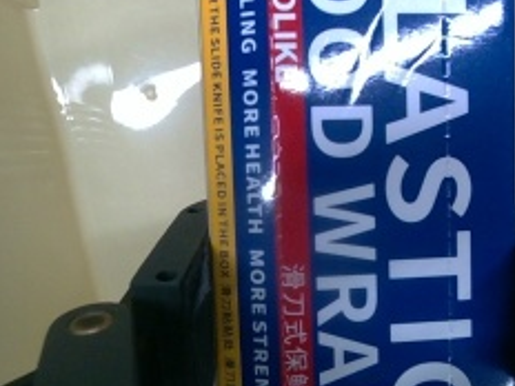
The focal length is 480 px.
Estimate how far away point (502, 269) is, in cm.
8.4
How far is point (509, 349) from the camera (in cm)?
8.4
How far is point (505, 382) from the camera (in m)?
0.084
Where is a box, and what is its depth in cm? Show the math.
Position in the image: (391, 158)
Edges: (211, 201), (513, 201)
Apparent span = 513 - 211 = 302 px
Real span ≈ 5.2 cm
Depth = focal length × real span / apparent span = 480 × 5.2 / 302 = 8.3 cm
